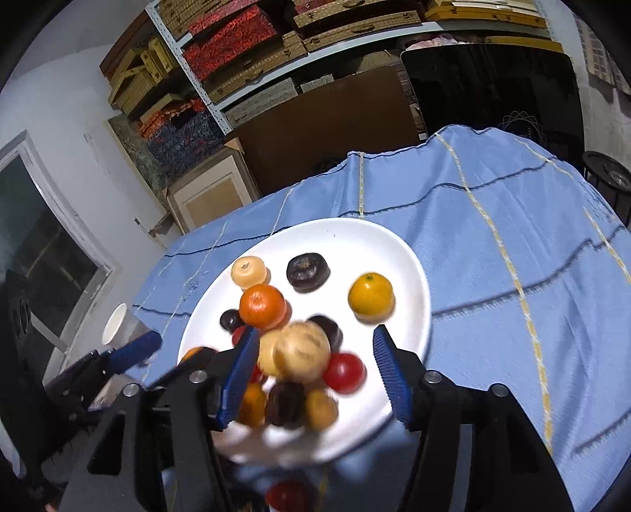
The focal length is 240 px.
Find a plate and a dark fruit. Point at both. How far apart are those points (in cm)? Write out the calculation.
Plate: at (355, 247), depth ≈ 25.1 cm
Dark fruit: at (307, 271), depth ≈ 23.9 cm
Difference across the image ≈ 5.5 cm
Depth difference = 25.1 − 23.9 = 1.2 cm
Straight-line distance = √(difference across the image² + depth difference²) = √(5.5² + 1.2²) = 5.6 cm
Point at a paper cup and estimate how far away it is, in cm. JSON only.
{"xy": [123, 327], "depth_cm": 25.1}
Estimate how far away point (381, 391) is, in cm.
14.2
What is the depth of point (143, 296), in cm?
46.1
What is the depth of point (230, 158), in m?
1.09
